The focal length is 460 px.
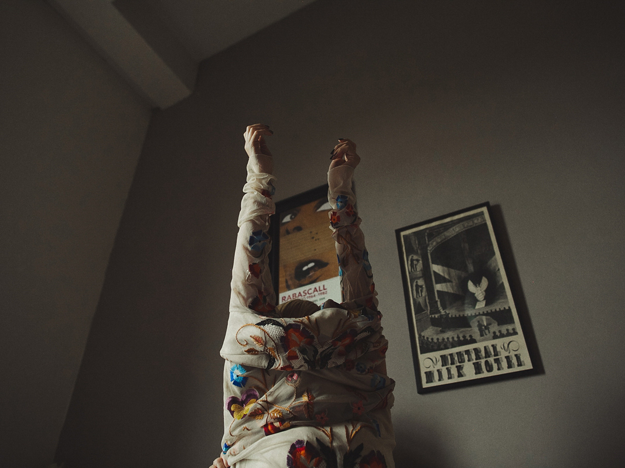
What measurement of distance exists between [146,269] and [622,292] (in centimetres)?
195

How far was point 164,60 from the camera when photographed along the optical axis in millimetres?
2730

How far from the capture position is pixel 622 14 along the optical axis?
1586 millimetres

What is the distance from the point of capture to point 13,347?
1889mm

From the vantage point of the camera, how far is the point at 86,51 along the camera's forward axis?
266cm

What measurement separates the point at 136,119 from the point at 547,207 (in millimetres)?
2434

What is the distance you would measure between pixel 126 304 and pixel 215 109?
1.23 meters

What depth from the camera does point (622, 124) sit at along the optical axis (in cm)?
141

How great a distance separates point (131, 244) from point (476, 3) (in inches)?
79.6

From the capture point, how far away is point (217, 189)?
2334mm

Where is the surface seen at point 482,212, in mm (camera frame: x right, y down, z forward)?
(556, -72, 1493)

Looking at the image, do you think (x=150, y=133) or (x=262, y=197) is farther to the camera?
(x=150, y=133)

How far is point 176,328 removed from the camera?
1977mm

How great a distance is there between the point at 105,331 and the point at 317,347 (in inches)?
64.4

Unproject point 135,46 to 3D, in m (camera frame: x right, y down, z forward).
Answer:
(-1.02, -1.08, 2.65)

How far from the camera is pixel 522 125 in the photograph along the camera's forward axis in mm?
1593

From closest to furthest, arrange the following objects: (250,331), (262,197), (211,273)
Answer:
(250,331)
(262,197)
(211,273)

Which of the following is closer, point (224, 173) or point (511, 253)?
point (511, 253)

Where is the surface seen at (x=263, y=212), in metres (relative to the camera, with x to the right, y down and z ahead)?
(-0.11, -0.05, 1.07)

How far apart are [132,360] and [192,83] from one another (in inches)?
70.2

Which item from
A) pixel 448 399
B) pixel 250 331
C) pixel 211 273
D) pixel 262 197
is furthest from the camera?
pixel 211 273

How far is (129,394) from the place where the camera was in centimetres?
192

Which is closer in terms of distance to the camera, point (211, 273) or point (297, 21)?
point (211, 273)
